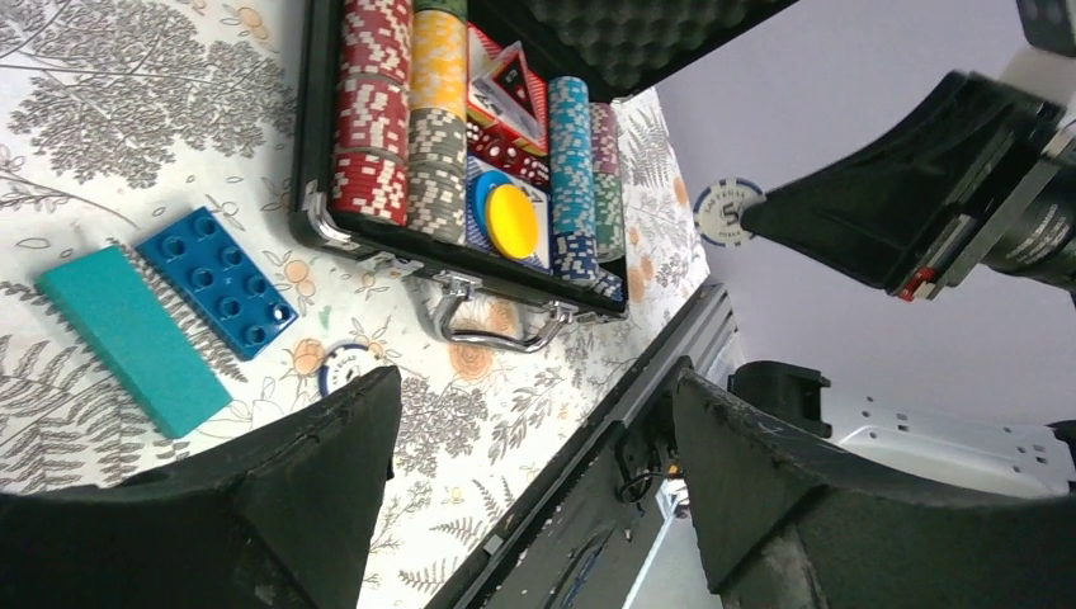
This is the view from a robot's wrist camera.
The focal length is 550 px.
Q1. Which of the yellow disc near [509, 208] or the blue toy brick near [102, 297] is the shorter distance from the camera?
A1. the blue toy brick

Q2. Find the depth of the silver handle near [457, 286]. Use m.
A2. around 0.322 meters

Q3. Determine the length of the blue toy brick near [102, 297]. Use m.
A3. around 0.074 meters

